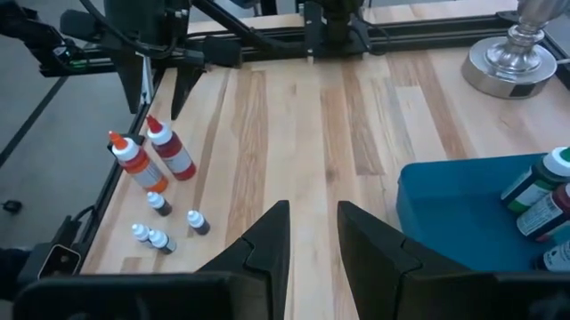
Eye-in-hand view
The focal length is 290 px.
Tell me: right or left, which direction moves the gripper toward the white cap at 557,164? Answer: Right.
The small bottle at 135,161 stays where it is. Does the white cap at 557,164 need to be moved left or right to reach it? Answer: Left.
